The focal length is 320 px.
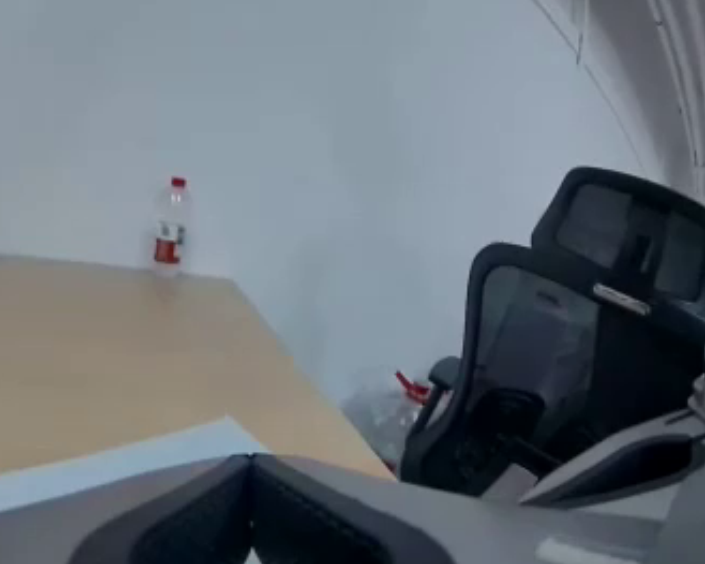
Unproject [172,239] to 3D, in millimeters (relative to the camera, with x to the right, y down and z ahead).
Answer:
(-389, -101, 633)

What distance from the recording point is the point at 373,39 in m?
0.844

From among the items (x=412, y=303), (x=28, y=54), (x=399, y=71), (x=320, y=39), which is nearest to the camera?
(x=28, y=54)

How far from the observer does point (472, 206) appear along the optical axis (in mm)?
1266

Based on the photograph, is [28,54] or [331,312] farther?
[331,312]

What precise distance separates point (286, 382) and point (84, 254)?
586 millimetres

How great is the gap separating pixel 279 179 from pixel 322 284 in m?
0.332

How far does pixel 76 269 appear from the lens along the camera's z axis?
1.745 feet

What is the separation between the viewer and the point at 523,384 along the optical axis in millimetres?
641

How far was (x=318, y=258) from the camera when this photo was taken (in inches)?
36.86

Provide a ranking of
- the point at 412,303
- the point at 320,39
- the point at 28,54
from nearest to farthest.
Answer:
the point at 28,54
the point at 320,39
the point at 412,303

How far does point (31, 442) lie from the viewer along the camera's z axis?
0.164 m

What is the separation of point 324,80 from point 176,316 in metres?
0.712

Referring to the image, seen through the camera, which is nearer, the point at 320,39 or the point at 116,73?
the point at 116,73

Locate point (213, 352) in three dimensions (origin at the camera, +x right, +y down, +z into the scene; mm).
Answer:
(-194, 102, 421)

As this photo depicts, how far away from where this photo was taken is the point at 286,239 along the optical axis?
33.96 inches

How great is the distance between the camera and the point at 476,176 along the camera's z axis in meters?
1.238

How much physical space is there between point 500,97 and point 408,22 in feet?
1.689

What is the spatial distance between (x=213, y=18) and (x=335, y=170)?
0.498m

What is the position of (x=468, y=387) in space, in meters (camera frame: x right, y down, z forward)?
(0.269, 0.232, 0.730)

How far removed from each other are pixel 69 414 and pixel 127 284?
408 millimetres

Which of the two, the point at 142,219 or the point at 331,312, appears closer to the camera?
the point at 142,219

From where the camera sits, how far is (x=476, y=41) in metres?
1.072
